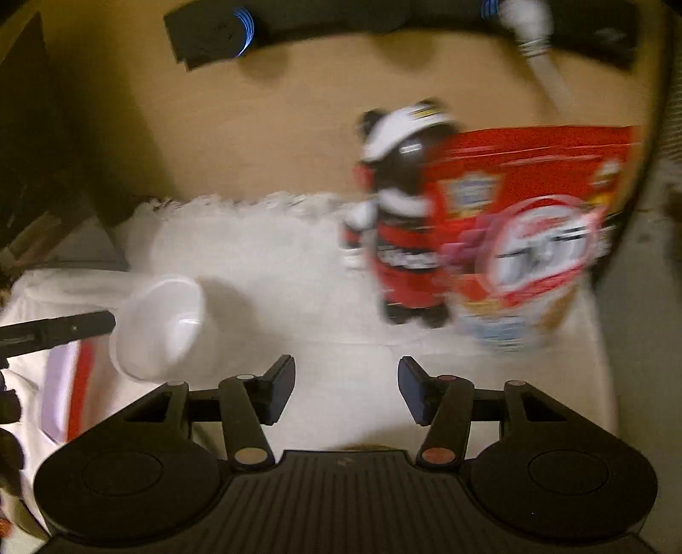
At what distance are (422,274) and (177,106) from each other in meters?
0.363

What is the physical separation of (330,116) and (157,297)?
1.032 ft

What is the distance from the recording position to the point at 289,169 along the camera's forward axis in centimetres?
37.7

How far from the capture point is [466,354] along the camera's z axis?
0.331 metres

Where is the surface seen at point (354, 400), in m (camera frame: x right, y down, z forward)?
(0.009, 0.119, 0.323)

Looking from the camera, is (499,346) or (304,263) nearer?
(499,346)

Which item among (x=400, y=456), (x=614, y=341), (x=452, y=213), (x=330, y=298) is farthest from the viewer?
(x=330, y=298)

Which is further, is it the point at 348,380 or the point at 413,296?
the point at 348,380

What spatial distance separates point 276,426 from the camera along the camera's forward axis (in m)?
0.316

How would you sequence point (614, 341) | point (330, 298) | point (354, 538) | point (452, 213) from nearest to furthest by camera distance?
point (354, 538) → point (452, 213) → point (614, 341) → point (330, 298)

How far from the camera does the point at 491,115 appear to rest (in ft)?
0.878

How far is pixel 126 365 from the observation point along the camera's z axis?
1.015 ft

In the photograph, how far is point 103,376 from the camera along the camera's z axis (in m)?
0.360

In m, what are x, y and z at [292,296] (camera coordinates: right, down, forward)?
(-0.068, 0.011, 0.403)

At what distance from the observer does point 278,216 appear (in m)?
0.410

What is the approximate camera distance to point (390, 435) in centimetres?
29.3

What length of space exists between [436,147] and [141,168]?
46.2cm

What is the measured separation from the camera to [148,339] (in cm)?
37.2

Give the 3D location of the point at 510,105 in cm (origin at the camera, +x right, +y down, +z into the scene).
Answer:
(16.7, -18.6, 25.2)

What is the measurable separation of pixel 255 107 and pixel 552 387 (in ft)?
1.505

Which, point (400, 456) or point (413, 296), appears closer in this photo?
point (400, 456)

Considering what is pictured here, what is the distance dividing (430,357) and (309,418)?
0.148 metres

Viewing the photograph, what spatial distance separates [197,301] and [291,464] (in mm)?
326
